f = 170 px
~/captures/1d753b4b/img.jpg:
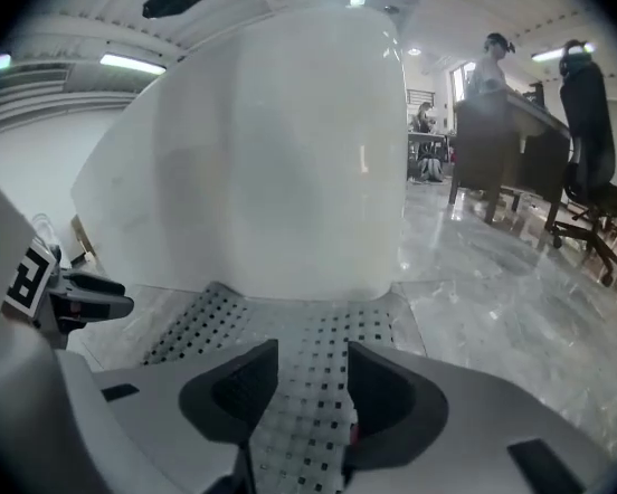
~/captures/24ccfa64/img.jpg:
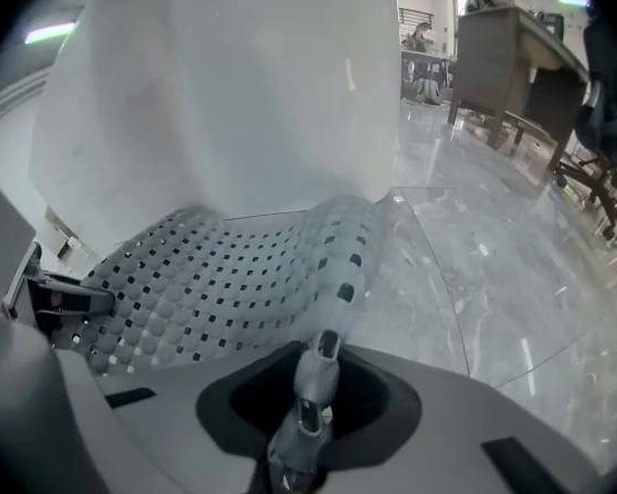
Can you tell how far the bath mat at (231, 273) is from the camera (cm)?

It's 22.1 centimetres away.

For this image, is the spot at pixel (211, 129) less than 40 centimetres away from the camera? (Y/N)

Y

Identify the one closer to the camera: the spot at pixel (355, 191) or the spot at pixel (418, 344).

The spot at pixel (418, 344) is in front.

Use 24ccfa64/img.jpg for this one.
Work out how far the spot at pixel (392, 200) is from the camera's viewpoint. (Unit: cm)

32.2 centimetres from the camera.

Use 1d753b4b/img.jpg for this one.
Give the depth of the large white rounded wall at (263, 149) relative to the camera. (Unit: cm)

Maybe 27.6 centimetres.

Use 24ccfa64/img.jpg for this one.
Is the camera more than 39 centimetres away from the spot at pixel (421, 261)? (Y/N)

N

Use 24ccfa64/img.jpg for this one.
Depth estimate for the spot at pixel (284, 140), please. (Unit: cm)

25.1 centimetres.

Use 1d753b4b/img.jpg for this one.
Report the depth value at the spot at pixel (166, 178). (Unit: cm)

Roughly 32.5 centimetres from the viewpoint.

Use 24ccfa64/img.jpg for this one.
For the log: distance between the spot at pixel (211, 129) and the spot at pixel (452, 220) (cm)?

I get 46.3 centimetres.

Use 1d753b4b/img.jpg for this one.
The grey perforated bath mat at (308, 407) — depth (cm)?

18.3 centimetres or so.

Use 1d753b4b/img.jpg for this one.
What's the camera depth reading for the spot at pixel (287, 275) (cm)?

Looks like 37.4 centimetres.

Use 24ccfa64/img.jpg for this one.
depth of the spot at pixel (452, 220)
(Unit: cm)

It's roughly 26.4 centimetres from the lens.

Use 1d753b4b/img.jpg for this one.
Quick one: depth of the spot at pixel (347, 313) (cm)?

Looks like 33.7 centimetres.

